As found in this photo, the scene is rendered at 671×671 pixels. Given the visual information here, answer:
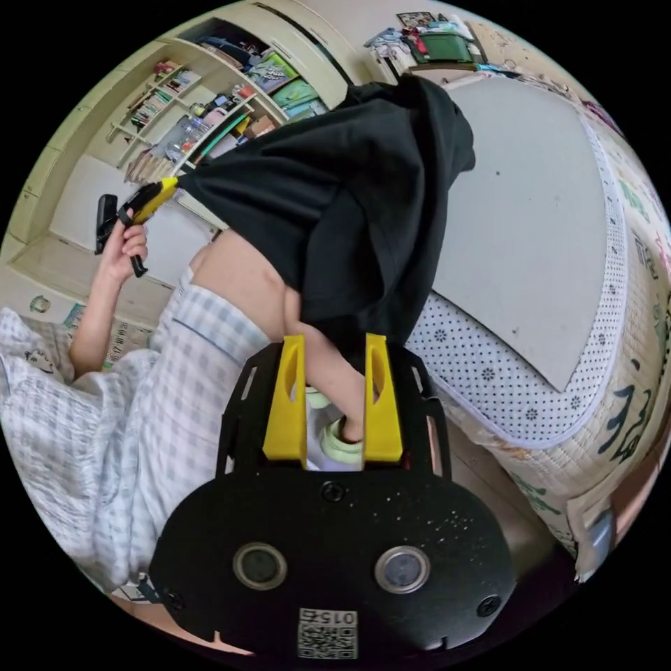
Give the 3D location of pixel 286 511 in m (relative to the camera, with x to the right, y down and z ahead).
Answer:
(-0.013, 0.045, 0.039)

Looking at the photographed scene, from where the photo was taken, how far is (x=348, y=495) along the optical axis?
0.043m

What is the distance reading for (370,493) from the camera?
0.142 ft

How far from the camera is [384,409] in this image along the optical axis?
73 millimetres

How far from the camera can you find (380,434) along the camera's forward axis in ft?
0.212

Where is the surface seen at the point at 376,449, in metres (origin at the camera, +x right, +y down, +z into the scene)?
(0.013, 0.037, 0.060)

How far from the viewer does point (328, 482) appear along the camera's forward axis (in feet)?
0.152

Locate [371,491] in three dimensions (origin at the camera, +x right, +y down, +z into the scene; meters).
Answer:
(0.010, 0.041, 0.044)

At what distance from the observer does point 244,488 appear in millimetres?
43

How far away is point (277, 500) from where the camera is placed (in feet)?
0.135

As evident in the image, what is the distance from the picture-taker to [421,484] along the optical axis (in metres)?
0.044

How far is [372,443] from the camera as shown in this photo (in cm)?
6.2
